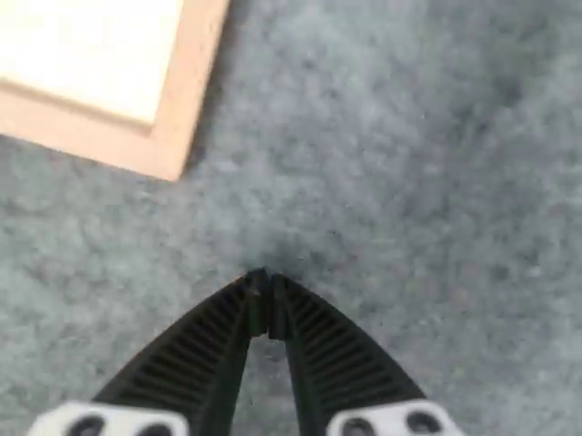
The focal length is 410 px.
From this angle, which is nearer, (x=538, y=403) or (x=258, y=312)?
(x=258, y=312)

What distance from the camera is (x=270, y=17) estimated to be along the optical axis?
10.6cm

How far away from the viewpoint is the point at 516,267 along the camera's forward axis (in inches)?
5.06

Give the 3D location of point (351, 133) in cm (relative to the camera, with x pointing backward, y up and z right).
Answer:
(-11.5, 2.2, 1.8)

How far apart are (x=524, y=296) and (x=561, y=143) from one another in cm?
4.8

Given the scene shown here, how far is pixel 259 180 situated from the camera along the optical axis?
0.114 meters

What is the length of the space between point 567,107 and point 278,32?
8.6cm

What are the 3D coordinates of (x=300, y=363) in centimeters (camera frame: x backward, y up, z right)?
(-9.0, -3.3, 0.3)

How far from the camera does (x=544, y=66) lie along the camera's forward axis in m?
0.116

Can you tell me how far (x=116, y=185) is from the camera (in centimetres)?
11.1

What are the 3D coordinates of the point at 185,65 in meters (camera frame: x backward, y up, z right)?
(-0.100, 0.036, -0.024)

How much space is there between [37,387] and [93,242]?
0.048 m

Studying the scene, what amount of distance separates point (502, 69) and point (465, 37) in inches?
0.56

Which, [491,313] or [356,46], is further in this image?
[491,313]

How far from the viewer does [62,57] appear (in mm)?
101

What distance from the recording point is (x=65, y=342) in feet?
0.388

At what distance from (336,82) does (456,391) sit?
107mm

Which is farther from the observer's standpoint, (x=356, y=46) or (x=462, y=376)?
(x=462, y=376)

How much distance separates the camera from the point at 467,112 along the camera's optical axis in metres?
0.117

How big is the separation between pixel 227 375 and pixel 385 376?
0.034 meters

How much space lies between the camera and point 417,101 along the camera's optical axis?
11.5cm
